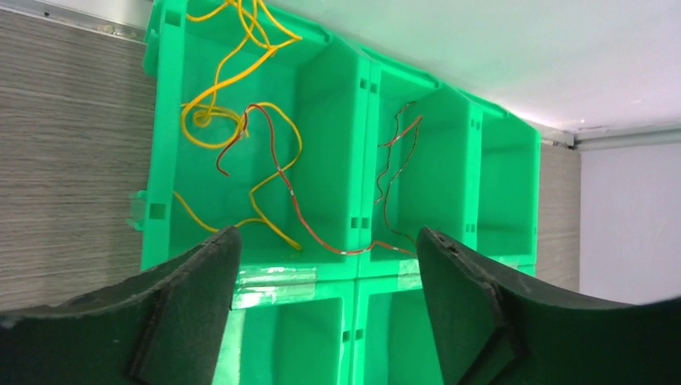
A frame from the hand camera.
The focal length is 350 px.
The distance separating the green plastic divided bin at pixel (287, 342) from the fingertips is 15.2cm.
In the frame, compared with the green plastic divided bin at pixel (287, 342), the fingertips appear higher.
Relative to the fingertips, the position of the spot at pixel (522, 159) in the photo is higher.
